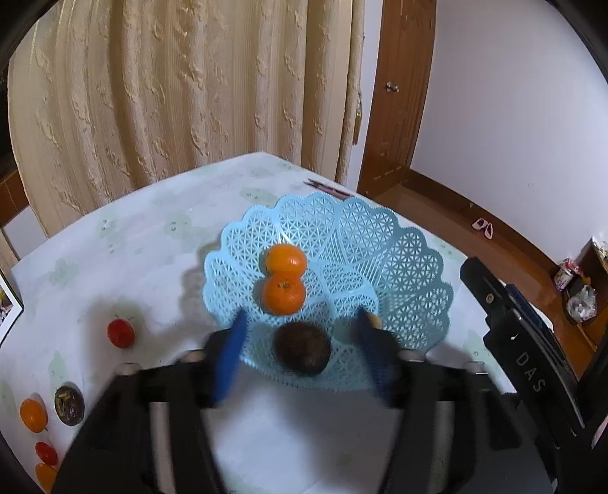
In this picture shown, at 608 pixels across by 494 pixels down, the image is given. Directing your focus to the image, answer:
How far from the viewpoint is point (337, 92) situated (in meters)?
0.73

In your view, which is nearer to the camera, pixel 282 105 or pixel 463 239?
pixel 282 105

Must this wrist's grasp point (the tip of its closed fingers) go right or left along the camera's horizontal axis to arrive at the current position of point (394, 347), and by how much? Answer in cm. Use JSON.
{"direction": "right", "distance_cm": 3.6}

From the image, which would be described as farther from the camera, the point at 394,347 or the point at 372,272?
the point at 372,272

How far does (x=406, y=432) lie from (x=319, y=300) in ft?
0.60

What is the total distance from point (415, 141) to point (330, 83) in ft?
5.55

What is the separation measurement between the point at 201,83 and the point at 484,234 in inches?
91.87

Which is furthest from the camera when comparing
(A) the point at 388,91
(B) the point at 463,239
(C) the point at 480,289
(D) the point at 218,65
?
(B) the point at 463,239

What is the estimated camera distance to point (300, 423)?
139 mm

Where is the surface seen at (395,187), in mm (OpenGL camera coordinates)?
(930, 629, -2133)

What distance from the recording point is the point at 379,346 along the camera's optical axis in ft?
0.27

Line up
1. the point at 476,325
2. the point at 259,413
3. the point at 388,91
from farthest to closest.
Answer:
the point at 388,91, the point at 476,325, the point at 259,413

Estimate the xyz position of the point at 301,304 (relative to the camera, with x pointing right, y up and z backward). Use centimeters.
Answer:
(0.0, -4.6, -19.9)

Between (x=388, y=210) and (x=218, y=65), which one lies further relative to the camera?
(x=218, y=65)

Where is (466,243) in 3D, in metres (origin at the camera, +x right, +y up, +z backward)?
(1.360, 0.062, -1.588)

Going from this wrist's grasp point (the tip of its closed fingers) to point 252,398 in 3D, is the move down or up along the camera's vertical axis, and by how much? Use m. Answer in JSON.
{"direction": "down", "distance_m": 0.079}

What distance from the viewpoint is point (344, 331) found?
19.8 centimetres

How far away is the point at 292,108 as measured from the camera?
27.37 inches

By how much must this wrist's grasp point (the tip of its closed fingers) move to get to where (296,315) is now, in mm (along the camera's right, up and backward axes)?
(-5, -24, -77)

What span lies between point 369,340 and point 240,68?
0.78 m

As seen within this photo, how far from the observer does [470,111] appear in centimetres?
140.0

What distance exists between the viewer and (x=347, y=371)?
0.15 metres

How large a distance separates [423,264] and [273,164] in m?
0.37

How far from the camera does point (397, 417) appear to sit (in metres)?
0.14

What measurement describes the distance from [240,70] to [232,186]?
0.47 metres

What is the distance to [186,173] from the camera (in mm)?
396

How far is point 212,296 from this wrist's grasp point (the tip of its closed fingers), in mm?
75
